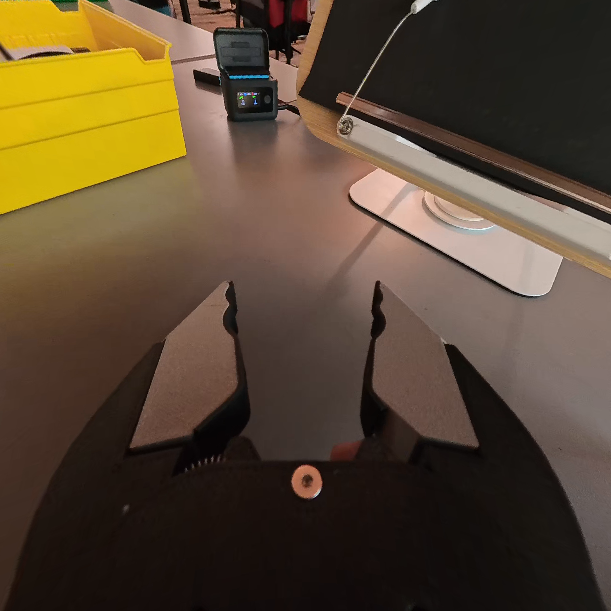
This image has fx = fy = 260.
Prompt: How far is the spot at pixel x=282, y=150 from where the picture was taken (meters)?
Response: 0.353 m

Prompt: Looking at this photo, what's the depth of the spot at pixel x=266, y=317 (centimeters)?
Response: 20.3 cm

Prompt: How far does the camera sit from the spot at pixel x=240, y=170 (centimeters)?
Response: 31.7 cm

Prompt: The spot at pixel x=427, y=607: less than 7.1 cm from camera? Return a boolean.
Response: true

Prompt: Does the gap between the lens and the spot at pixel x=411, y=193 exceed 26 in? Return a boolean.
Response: false

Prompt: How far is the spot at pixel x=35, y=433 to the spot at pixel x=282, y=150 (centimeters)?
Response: 37.3 cm

